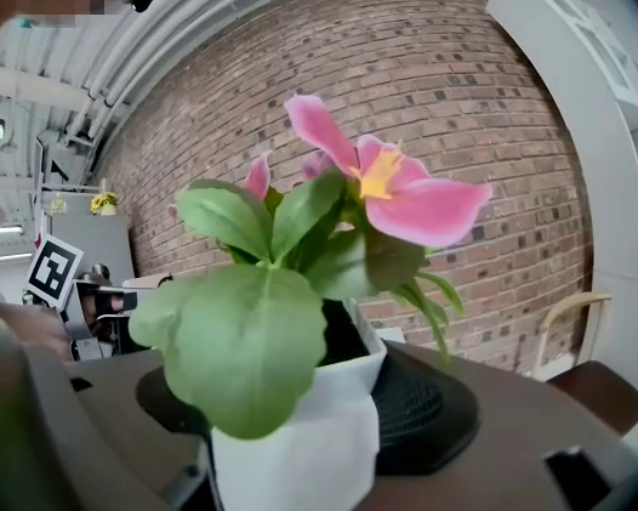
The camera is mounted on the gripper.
Not the pixel distance, the real one: how far is the surface at [170, 277] from the surface at [345, 257]? Reply in plain English. -> It's about 108.7 cm.
Work out how far the surface at [426, 151] is from the camera's viewpoint. Reply in plain English. -> 48.0 cm from the camera.
Please identify which of the surface at [170, 277] and the surface at [442, 146] is nearest the camera. Reply in plain English. -> the surface at [442, 146]
What is the true 3D distance from the surface at [426, 151] to the surface at [215, 202]? Reply in plain English. -> ~63.5 cm
Given the surface at [215, 202] and the surface at [467, 319], return the one farther from the camera. Reply in plain English. -> The surface at [467, 319] is more distant.
What's the depth to the surface at [345, 257]? Reply in plain English. -> The camera is 7.8 cm from the surface at [345, 257].
What's the depth to the surface at [456, 171]? Reply in plain English. -> The camera is 46.5 cm from the surface at [456, 171].
Measure the straight-line distance from the surface at [442, 146] to the surface at [456, 171]. Reply in plain English. -> Around 9.2 cm, point to point.
